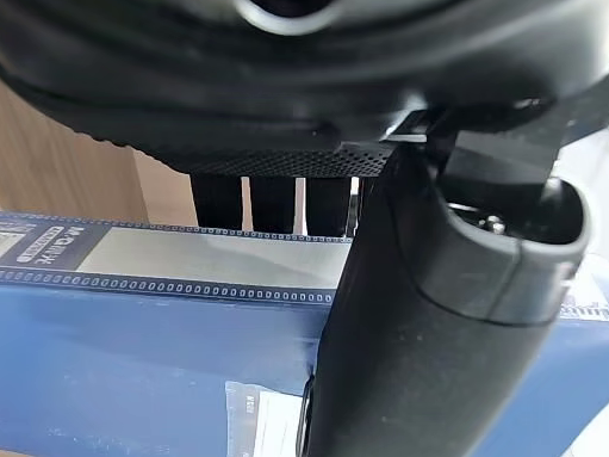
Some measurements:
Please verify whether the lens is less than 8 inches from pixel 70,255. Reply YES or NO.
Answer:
YES.
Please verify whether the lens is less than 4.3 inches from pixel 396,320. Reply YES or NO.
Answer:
YES.
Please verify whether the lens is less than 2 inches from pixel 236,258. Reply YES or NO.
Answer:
NO.
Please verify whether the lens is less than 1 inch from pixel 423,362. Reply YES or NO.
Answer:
NO.
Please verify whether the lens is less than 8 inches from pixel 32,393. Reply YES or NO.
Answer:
YES.
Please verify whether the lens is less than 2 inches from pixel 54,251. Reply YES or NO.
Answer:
NO.
